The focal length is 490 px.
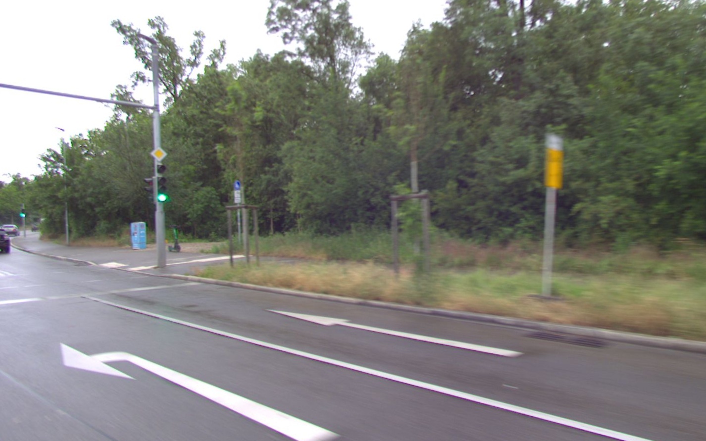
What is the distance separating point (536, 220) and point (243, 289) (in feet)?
29.0

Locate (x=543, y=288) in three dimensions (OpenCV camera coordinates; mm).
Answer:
(3264, 1130, 8238)

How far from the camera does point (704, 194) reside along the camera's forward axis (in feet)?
39.7

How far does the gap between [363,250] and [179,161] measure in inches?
1321

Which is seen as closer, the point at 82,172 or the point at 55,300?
the point at 55,300

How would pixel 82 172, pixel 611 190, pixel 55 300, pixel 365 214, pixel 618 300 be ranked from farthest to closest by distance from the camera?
1. pixel 82 172
2. pixel 365 214
3. pixel 611 190
4. pixel 55 300
5. pixel 618 300

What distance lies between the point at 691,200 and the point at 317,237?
44.5 ft

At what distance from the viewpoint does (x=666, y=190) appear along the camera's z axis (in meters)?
12.5

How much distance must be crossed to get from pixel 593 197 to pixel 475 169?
4.50 m

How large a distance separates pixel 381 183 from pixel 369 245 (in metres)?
3.09

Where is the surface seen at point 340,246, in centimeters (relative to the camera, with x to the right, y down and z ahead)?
(-40, 91, 1813)

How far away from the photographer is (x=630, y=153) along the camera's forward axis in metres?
14.6

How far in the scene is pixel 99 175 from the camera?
36.7 m

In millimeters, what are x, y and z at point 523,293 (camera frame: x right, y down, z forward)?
(2927, 1212, 8293)

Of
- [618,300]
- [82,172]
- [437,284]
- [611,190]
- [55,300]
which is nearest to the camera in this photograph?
[618,300]

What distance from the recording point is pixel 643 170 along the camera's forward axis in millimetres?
13009

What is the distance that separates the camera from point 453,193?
16.7 metres

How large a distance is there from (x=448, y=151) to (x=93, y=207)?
2771 cm

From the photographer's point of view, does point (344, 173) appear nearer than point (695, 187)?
No

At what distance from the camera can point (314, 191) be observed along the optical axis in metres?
21.5

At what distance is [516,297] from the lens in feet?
25.5

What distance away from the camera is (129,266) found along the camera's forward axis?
67.2 ft

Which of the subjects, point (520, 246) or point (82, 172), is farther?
point (82, 172)
